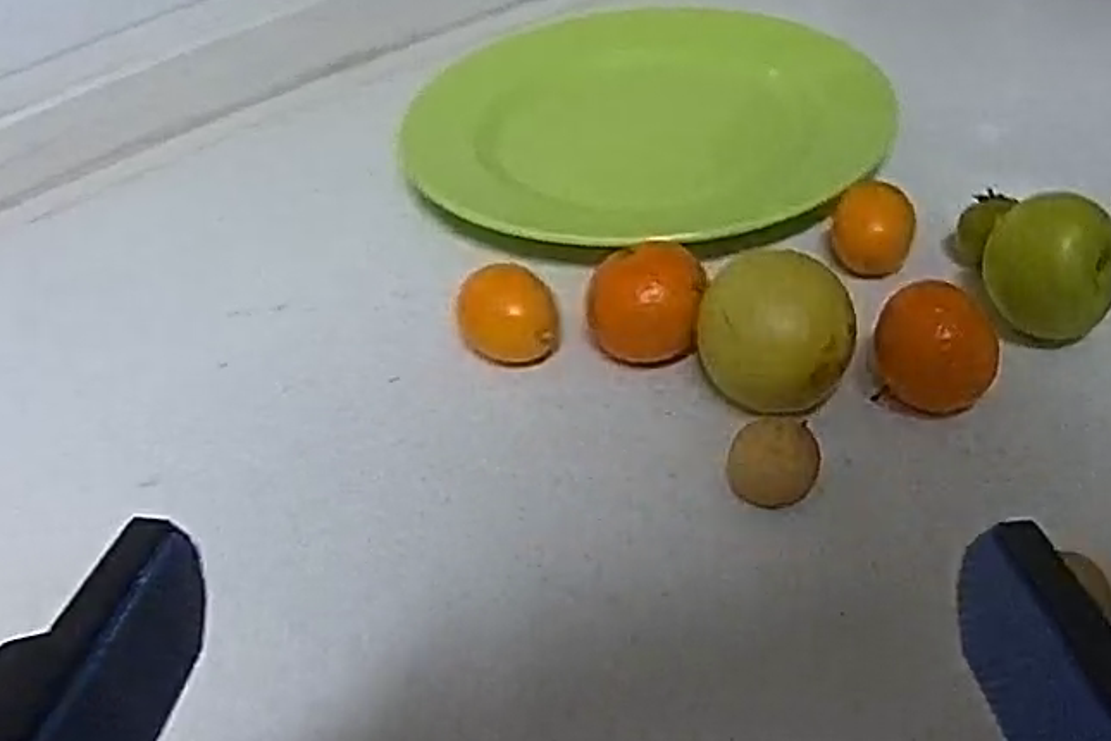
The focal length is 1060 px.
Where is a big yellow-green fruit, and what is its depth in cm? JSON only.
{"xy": [779, 328], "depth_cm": 30.5}
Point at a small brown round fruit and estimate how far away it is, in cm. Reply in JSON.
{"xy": [769, 460], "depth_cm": 28.6}
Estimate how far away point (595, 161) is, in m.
0.47
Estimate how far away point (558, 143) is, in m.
0.48
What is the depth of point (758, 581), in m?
0.27
